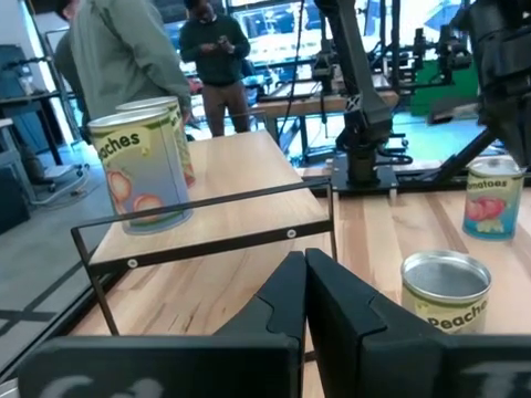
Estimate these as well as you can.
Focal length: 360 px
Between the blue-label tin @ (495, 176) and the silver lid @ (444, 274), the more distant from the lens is the blue-label tin.
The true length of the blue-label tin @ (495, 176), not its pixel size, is 11cm.
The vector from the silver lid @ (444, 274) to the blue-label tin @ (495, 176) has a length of 24cm.
